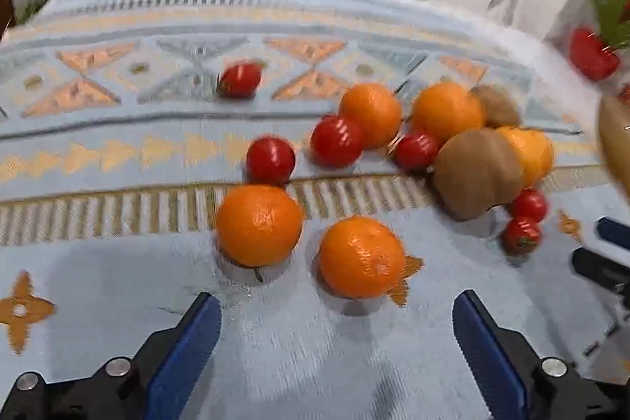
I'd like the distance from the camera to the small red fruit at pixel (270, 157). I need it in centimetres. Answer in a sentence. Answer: The small red fruit at pixel (270, 157) sits 19.1 centimetres from the camera.
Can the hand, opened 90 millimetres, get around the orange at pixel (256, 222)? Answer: yes
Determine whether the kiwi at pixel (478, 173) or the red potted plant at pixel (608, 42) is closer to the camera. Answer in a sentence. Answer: Of the two, the kiwi at pixel (478, 173) and the red potted plant at pixel (608, 42), the one nearest the camera is the kiwi.
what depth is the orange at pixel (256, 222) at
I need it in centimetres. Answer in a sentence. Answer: The distance between the lens and the orange at pixel (256, 222) is 14.9 centimetres.
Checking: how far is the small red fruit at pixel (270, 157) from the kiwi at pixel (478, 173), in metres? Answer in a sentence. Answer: The 3D distance between the small red fruit at pixel (270, 157) and the kiwi at pixel (478, 173) comes to 0.126 metres.
